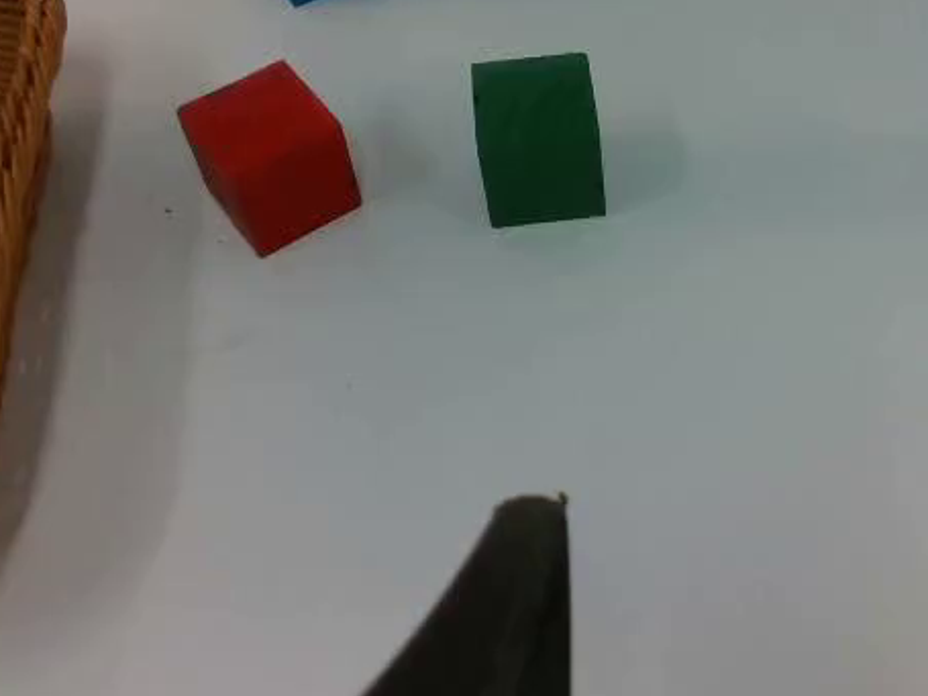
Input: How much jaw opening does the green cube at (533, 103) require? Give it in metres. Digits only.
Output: 0.048
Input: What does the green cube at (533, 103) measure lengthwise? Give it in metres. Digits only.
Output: 0.069
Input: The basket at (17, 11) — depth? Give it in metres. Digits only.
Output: 0.541
